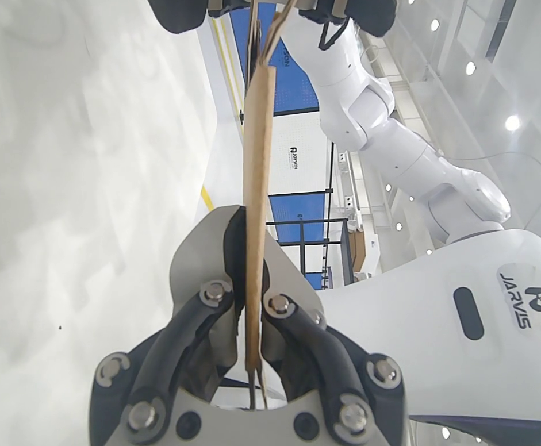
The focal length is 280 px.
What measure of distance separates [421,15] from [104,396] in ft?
22.468

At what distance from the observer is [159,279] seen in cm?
35.3

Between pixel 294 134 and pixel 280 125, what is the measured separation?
20.6cm

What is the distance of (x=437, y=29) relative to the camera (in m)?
4.741

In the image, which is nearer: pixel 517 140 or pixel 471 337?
pixel 471 337

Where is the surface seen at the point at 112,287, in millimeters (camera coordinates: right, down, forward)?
(-156, 63, 257)

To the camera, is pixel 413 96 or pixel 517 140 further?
pixel 413 96

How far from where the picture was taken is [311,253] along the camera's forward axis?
14.077 ft

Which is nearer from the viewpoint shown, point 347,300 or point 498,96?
point 347,300

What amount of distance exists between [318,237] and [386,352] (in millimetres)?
3303

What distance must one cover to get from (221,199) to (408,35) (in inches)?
217.66

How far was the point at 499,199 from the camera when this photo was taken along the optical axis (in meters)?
0.495

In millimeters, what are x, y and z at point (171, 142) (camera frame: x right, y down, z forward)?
(-149, -121, 404)

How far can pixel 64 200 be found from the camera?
0.204 metres

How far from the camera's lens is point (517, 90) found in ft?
11.750

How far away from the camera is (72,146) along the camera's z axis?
0.214 metres

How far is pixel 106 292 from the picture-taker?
249 mm
